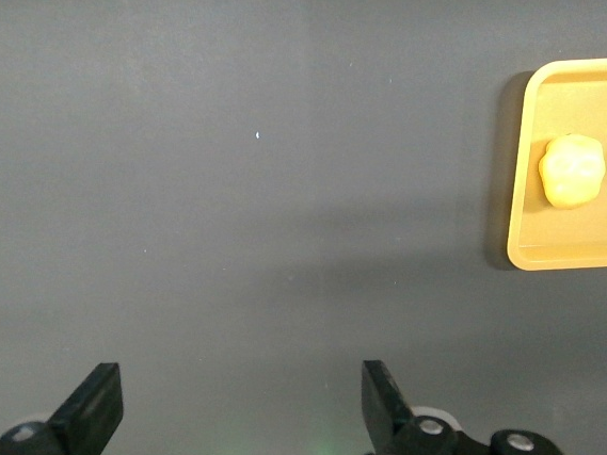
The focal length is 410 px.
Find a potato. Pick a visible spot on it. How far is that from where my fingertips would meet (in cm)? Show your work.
Where the fingertips would meet: at (243, 388), depth ≈ 16.4 cm
Potato: at (570, 171), depth ≈ 48.5 cm
Ahead = object depth - fingertip depth = 48.5 - 16.4 = 32.1 cm
Right of the fingertips ≈ 36.7 cm
Down from the fingertips ≈ -13.5 cm
Straight-line distance = sqrt(ahead^2 + right^2 + down^2) = sqrt(32.1^2 + 36.7^2 + (-13.5)^2) = 50.6 cm
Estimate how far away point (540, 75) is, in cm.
48.3
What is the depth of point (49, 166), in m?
0.533
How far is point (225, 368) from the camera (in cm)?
61.5
